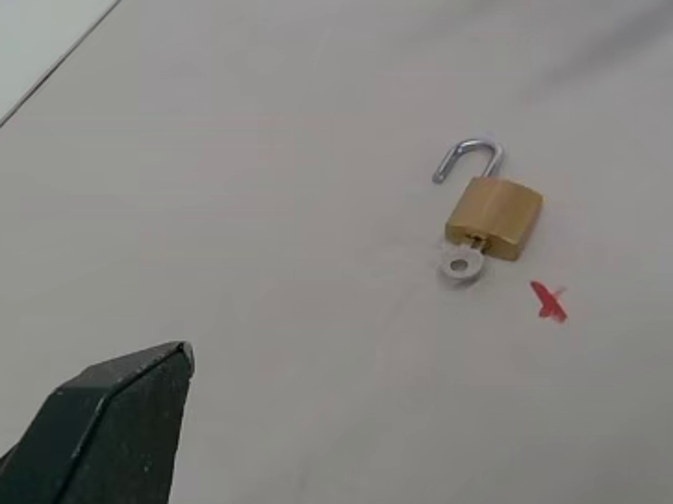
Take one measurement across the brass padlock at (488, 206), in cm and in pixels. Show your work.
Physical size: about 2.8 cm
Edges: (453, 211), (541, 200)
Size in pixels = sqrt((541 - 453)^2 + (211 - 200)^2) = 89 px
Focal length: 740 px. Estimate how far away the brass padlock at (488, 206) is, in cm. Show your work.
Depth = focal length * physical size / size in pixels = 740 * 2.8 / 89 = 23.3 cm
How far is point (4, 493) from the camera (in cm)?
6.3
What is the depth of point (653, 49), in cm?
27.3
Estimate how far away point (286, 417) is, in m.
0.194
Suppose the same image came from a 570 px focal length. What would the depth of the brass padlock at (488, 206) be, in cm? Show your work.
Depth = focal length * physical size / size in pixels = 570 * 2.8 / 89 = 17.9 cm
